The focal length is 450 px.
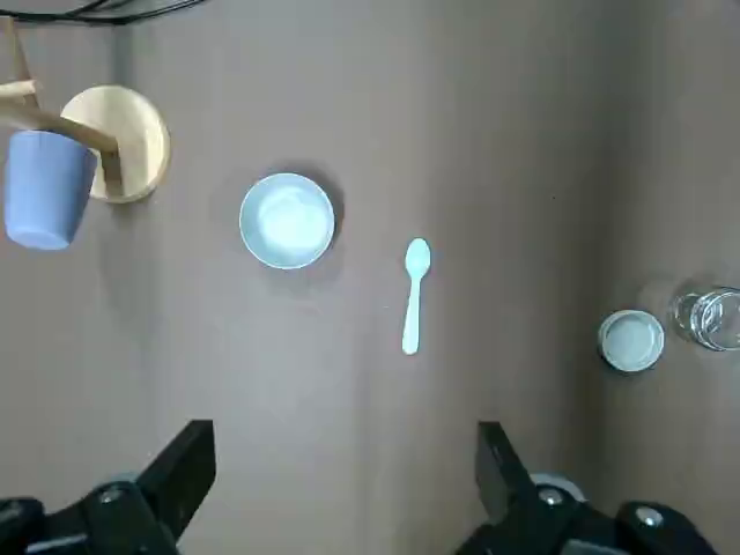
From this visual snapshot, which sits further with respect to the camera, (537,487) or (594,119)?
(594,119)

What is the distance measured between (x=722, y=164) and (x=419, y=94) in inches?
16.45

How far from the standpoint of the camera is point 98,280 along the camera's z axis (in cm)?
61.8

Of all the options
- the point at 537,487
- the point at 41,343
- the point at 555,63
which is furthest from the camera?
the point at 41,343

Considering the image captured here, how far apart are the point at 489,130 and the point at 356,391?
400mm

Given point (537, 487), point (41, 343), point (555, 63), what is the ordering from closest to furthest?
point (537, 487) → point (555, 63) → point (41, 343)

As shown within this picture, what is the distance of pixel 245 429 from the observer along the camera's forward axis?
0.641 m

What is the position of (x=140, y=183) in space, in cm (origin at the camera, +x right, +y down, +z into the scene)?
(-30.8, -13.4, 59.3)

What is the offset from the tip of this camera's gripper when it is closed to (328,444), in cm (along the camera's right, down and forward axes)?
(-5.4, 18.0, 48.7)

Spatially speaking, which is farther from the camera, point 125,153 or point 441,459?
point 441,459

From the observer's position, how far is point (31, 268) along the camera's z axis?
2.023 ft

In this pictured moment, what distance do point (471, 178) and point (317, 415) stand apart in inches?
15.44

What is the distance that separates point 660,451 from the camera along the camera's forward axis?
0.643m

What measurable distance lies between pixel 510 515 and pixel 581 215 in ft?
1.940

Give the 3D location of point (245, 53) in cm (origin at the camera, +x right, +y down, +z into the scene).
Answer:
(-16.5, -30.2, 58.4)

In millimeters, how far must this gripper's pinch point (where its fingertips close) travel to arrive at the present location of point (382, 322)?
468

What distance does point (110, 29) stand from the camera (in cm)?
58.1

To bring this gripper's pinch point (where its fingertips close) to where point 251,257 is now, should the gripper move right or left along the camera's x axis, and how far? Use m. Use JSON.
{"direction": "left", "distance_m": 0.157}

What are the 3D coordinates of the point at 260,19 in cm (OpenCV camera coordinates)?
(-14.5, -34.5, 57.9)

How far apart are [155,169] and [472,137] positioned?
422 millimetres

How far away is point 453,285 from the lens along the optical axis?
0.617m

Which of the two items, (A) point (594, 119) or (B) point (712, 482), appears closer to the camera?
(A) point (594, 119)

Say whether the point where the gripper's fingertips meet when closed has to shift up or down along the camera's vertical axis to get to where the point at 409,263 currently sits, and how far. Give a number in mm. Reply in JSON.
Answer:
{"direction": "up", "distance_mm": 79}

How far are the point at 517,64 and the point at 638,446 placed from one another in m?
0.562

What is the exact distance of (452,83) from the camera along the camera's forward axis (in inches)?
23.11

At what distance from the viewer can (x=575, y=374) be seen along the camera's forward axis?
63.0cm

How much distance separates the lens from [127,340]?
2.057ft
